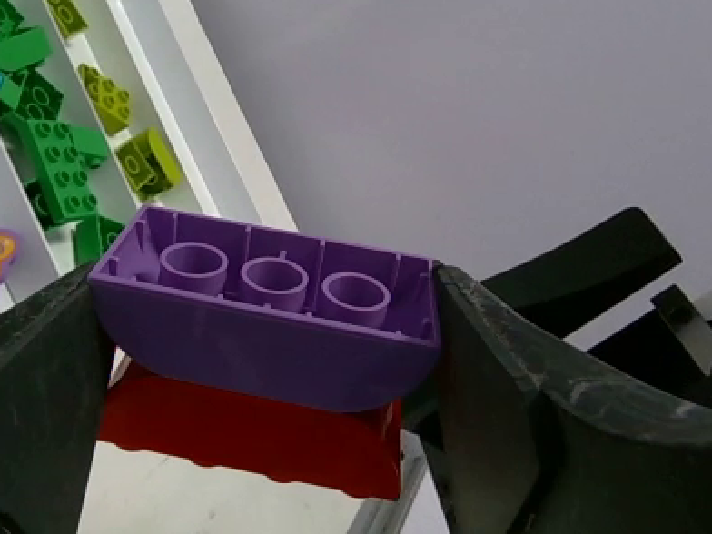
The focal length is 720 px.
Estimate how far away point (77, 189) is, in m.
0.430
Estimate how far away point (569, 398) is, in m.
0.078
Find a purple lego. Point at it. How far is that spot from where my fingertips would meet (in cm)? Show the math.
Where the fingertips would meet: at (271, 279), depth: about 14.9 cm
Purple lego: at (276, 315), depth: about 12.1 cm
Forward = object depth - fingertip depth = 12.1 - 14.9 = -2.8 cm
Right of the fingertips: about 0.2 cm
Down from the fingertips: about 0.3 cm
Distance = sqrt(forward^2 + right^2 + down^2) = sqrt((-2.8)^2 + 0.2^2 + 0.3^2) = 2.8 cm
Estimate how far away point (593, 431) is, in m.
0.064
